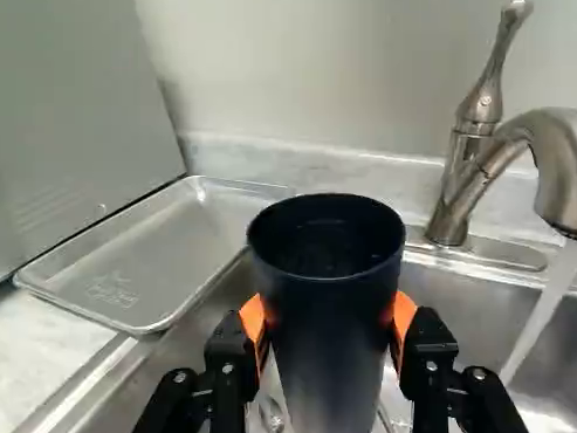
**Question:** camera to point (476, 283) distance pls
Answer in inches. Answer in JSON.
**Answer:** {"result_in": 12.8}

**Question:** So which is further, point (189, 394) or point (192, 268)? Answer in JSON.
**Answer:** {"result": "point (192, 268)"}

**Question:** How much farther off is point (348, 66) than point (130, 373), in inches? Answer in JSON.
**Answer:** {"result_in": 6.4}

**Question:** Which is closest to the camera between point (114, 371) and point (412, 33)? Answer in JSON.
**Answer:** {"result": "point (114, 371)"}

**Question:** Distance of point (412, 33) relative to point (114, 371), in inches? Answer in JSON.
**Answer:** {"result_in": 20.3}

